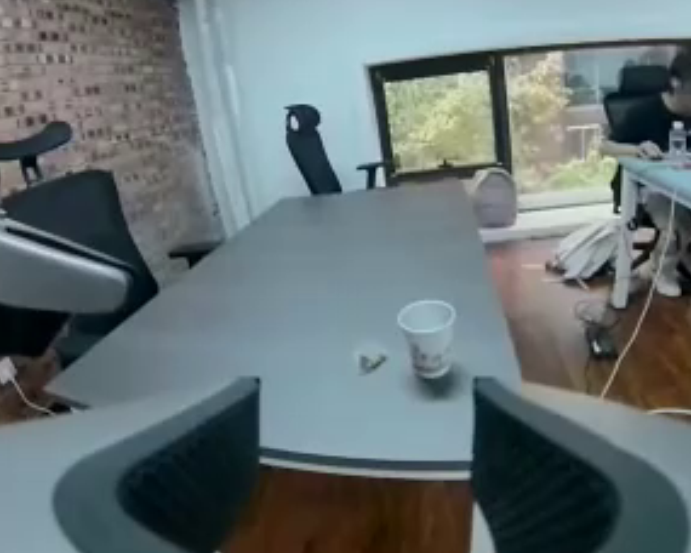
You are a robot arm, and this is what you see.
### What's the depth to the spot at pixel (486, 54) (meters)? Answer in a sentence.
Looking through the camera, the spot at pixel (486, 54) is about 2.04 m away.

### Who's farther from the camera here, the spot at pixel (66, 134) or the spot at pixel (289, 192)? Answer in a sentence.
In terms of distance to the camera, between the spot at pixel (66, 134) and the spot at pixel (289, 192) the larger belongs to the spot at pixel (289, 192).

### Would you say the spot at pixel (641, 73) lies more than 0.8 m from where the camera is?
yes

### What's the depth to the spot at pixel (178, 238) (meters)? Answer in a sentence.
As far as I can tell, the spot at pixel (178, 238) is 2.35 m from the camera.

### Can you tell how far the spot at pixel (347, 23) is from the camera (meters)? Answer in a sentence.
The spot at pixel (347, 23) lies at roughly 1.97 m from the camera.

### How far does the camera sit from the spot at pixel (221, 209) (meters)? Answer in a sentence.
The spot at pixel (221, 209) appears at a camera distance of 2.76 m.

